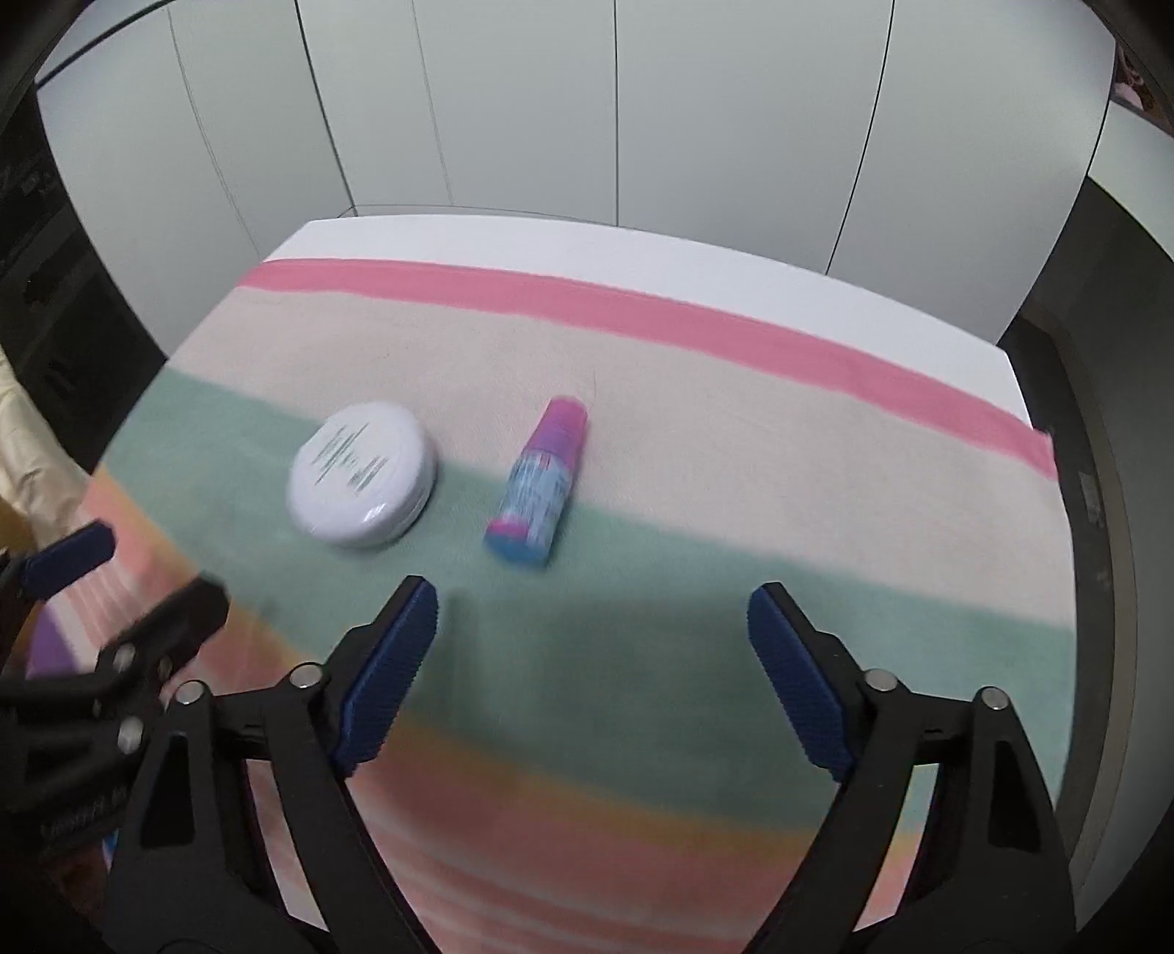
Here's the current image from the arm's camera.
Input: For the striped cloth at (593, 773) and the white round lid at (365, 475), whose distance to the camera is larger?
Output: The white round lid is further away.
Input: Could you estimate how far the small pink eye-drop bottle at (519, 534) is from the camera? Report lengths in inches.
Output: About 5 inches.
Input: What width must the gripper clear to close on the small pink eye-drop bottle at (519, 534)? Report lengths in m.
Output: Probably around 0.02 meters.
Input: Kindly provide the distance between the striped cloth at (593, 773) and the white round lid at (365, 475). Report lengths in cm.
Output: My estimate is 12 centimeters.
